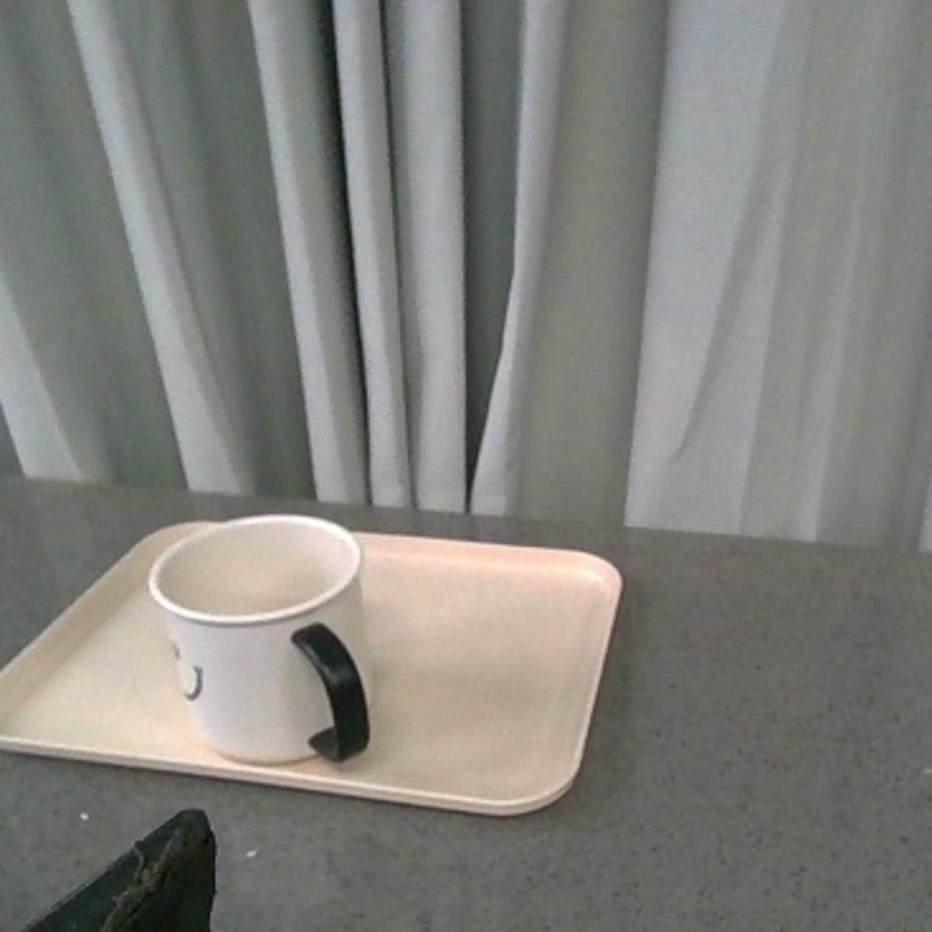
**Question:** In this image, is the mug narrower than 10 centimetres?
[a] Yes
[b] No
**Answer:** [a] Yes

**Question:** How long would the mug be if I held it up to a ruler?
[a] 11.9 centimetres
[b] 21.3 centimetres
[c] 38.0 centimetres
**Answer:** [a] 11.9 centimetres

